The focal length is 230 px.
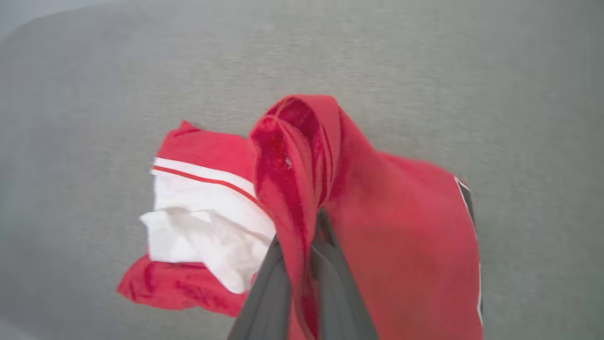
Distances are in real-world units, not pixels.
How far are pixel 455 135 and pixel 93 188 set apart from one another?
36.8cm

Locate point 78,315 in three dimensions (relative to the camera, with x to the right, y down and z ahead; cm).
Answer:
(-22.7, 14.8, 21.9)

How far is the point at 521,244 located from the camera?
16.5 centimetres

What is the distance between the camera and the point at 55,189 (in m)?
0.26

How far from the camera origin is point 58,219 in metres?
0.25

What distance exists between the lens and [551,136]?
185 mm

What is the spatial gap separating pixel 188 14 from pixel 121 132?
0.20 m

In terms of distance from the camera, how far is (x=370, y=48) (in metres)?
0.24

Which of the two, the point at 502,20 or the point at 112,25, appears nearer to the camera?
the point at 502,20

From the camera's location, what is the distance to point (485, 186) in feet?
0.59

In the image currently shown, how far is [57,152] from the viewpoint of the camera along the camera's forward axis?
0.920ft

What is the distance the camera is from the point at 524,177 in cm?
17.8

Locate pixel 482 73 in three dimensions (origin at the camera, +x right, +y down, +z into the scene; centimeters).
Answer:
(17.3, -9.2, 21.4)

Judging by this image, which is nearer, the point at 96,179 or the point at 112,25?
the point at 96,179

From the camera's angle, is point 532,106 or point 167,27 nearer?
point 532,106

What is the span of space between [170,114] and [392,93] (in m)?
0.23

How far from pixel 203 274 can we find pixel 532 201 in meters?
0.26

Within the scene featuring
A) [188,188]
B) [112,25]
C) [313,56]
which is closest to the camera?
[188,188]

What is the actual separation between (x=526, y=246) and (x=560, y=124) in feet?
0.37

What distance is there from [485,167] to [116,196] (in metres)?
0.35

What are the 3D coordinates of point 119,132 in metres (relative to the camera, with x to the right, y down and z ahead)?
(-0.212, -0.043, 0.260)

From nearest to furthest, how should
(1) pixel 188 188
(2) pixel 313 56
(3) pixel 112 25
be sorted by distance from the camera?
(1) pixel 188 188, (2) pixel 313 56, (3) pixel 112 25

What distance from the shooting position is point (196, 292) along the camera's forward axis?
172 millimetres
